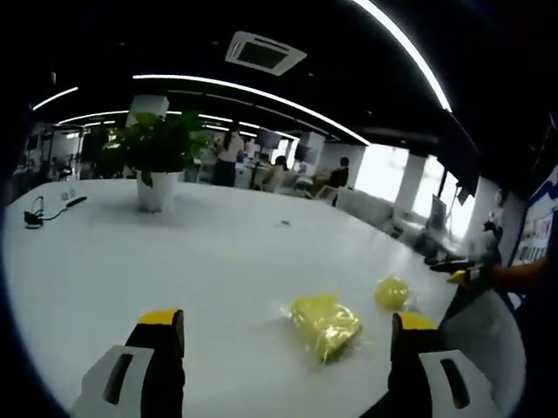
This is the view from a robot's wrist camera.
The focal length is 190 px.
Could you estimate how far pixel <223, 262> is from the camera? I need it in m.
Around 0.35 m
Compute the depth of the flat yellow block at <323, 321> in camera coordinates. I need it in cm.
Around 22 cm
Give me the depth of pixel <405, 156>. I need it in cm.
Around 392 cm
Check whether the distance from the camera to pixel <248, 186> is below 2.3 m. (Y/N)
N
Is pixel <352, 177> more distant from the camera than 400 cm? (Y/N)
Y
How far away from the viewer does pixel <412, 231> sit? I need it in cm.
Around 186 cm
